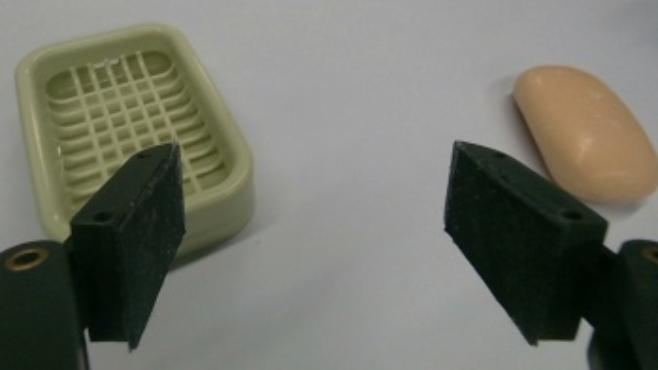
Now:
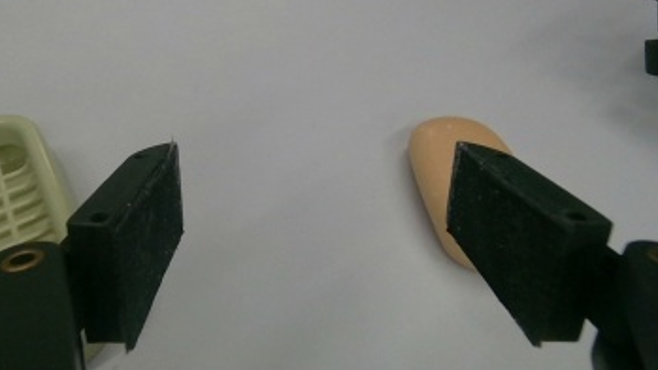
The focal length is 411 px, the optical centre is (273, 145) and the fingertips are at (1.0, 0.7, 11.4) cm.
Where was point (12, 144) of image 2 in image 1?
[158, 51]
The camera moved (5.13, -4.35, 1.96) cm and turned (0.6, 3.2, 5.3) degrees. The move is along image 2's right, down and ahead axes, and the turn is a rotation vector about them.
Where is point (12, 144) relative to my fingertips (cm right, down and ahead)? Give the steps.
In image 1: (158, 51)
Lens distortion: small
Without the rotation = (158, 51) rotated by (-0.6, -3.2, -5.3) degrees = (125, 66)
Disparity in x = 125 - 12 = 113 px
Pixels from centre = 125 - 273 = -148 px
Depth = (focal length * move right - pixels from centre * move ahead) / disparity = (411 * 5.13 - (-148) * 1.96) / 113 = (2108.43 - (-290.08)) / 113 = 2398.51 / 113 = 21.2 cm
Right of the camera = (x - centre x) * depth / focal length = (12 - 273) * 21.2 / 411 = -13.5 cm
Down from the camera = (y - centre y) * depth / focal length = (144 - 145) * 21.2 / 411 = -0.1 cm
From the fingertips = (right, down, depth) - fingertips = (-13.5, -0.1, 21.2) - (1.0, 0.7, 11.4) = (-14.5, -0.8, 9.8) cm
Would the fingertips close on that exact spot? no
